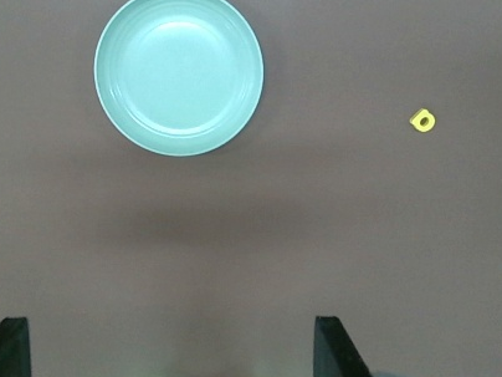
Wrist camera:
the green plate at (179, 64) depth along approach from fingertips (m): 0.43
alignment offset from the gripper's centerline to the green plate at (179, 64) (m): 0.02 to the left, then 0.12 up
